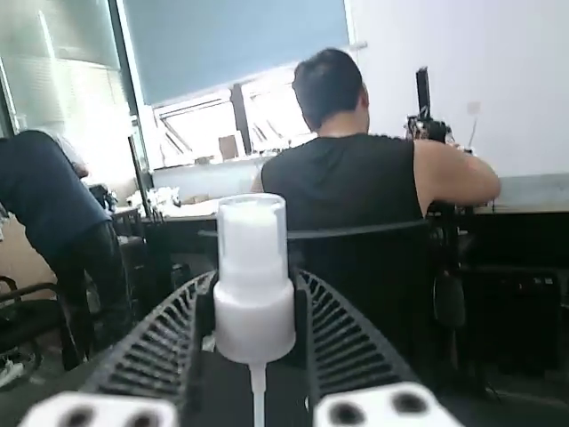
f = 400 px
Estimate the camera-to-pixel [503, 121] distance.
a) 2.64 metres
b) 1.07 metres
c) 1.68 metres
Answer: c
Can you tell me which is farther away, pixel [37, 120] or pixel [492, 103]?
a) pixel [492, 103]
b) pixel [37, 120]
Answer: b
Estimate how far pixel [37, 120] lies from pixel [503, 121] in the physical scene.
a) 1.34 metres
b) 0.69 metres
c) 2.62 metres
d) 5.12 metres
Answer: c
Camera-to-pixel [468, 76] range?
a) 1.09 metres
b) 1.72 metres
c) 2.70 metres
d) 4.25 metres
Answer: b
